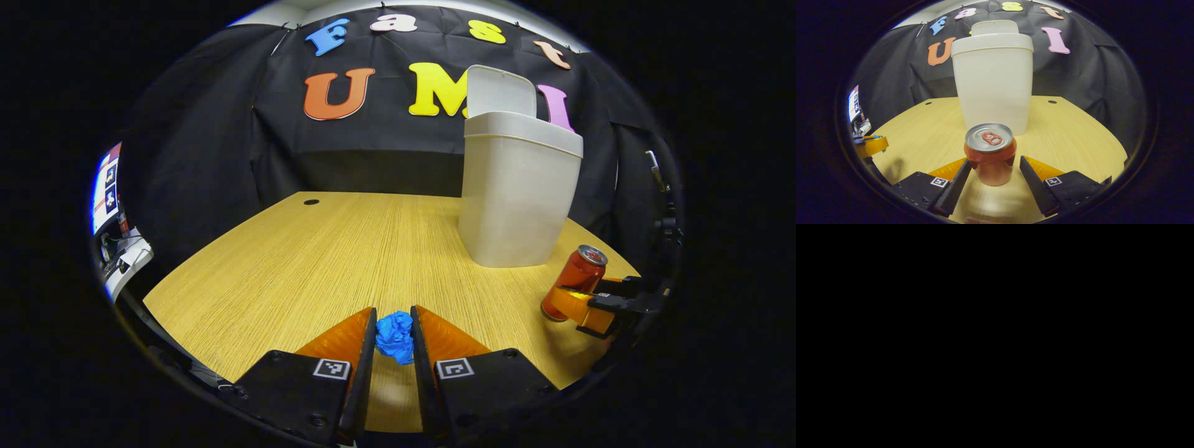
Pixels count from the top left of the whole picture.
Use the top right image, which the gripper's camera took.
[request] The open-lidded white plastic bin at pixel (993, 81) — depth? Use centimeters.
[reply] 20.7 centimeters from the camera.
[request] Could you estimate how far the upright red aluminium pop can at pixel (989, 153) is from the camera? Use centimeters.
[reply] About 9.6 centimeters from the camera.
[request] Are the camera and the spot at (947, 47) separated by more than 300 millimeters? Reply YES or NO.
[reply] YES
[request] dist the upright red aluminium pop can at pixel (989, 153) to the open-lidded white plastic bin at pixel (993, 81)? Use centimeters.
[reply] Estimated: 17.0 centimeters.
